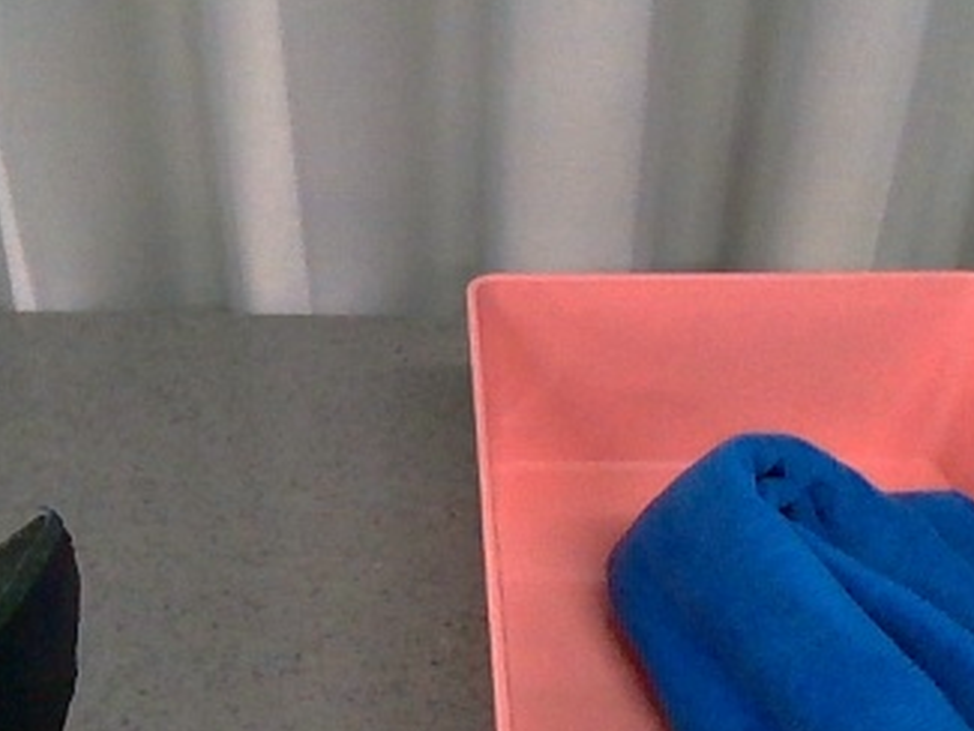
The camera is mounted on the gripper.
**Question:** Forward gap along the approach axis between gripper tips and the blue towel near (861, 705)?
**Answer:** 17 centimetres

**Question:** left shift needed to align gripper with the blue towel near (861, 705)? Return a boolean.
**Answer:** False

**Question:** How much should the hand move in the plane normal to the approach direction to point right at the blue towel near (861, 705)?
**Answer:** Right by 11 centimetres and down by 22 centimetres

